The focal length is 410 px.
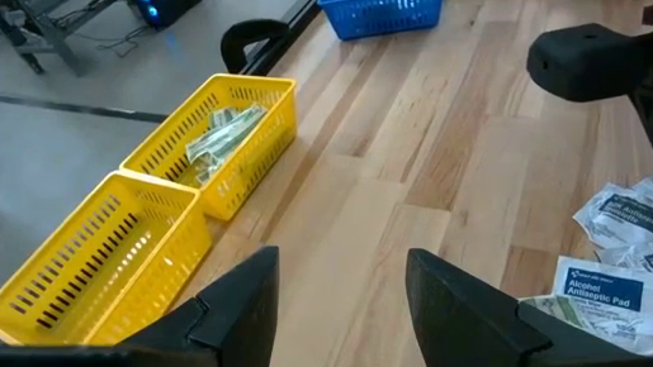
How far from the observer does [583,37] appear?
0.26 m

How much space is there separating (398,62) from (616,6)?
0.23 m

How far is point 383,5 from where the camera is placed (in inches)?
20.41

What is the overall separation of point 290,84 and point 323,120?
0.06m

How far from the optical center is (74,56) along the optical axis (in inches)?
121.10

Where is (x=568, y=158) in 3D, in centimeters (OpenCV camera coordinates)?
(18.9, -1.9, 32.8)

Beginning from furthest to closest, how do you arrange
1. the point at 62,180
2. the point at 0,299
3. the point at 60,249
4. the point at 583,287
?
the point at 62,180
the point at 60,249
the point at 0,299
the point at 583,287

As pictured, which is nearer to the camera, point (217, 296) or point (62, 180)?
point (217, 296)

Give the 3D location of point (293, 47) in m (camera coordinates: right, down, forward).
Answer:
(-0.047, -0.191, 0.588)

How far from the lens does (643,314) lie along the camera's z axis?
0.23m

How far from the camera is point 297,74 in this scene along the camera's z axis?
53.4cm

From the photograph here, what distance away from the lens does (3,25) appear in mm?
3023

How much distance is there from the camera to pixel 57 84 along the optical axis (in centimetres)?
301.3

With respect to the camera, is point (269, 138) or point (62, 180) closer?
point (269, 138)

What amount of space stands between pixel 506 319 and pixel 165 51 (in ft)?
10.88

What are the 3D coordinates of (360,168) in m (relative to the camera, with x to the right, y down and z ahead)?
(0.031, -0.013, 0.379)

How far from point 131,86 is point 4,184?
3.142 ft

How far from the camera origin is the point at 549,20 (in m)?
0.47

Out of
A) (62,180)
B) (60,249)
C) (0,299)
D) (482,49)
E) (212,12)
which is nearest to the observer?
(0,299)

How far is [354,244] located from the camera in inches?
12.61

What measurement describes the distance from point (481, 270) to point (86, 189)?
7.085 ft

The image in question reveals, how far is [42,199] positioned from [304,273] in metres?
2.25

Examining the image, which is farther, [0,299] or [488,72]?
[488,72]
